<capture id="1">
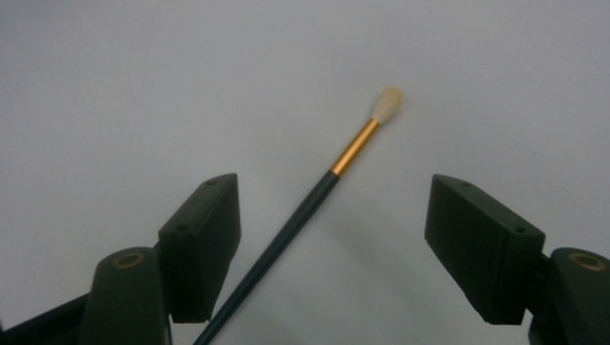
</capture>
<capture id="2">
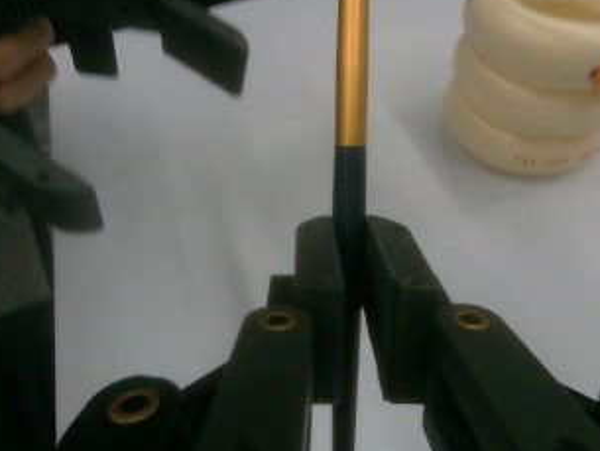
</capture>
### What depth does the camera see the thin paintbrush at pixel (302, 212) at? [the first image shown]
15.6 centimeters

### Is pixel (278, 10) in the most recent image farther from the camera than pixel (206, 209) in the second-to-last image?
yes

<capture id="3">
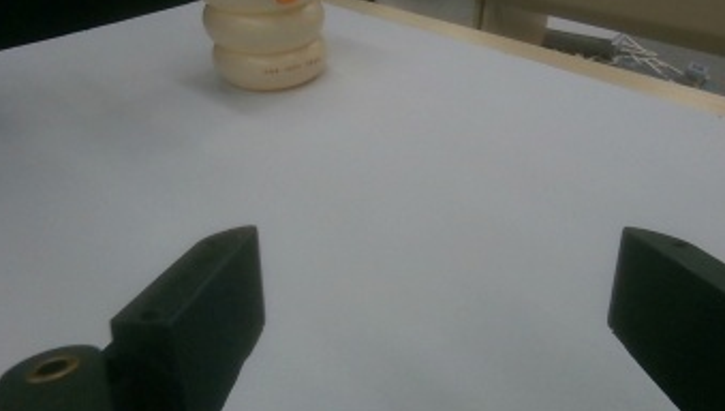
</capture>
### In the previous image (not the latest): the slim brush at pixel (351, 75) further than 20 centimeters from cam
no

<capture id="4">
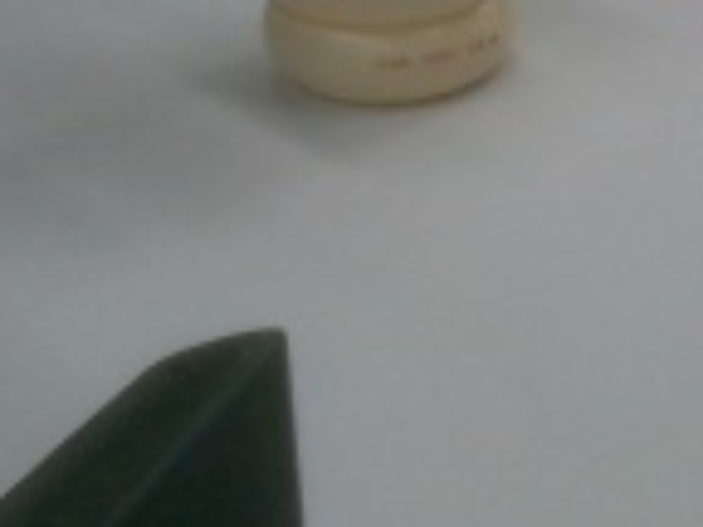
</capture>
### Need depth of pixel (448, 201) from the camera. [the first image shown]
8.9 centimeters

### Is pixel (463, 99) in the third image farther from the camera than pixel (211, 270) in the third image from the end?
yes

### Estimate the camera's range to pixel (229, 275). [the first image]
15.2 centimeters

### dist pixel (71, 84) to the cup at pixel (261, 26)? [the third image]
19.3 centimeters

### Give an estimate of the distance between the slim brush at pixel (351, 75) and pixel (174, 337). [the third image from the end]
18.7 centimeters

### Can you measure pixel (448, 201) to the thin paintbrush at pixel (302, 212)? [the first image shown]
7.9 centimeters

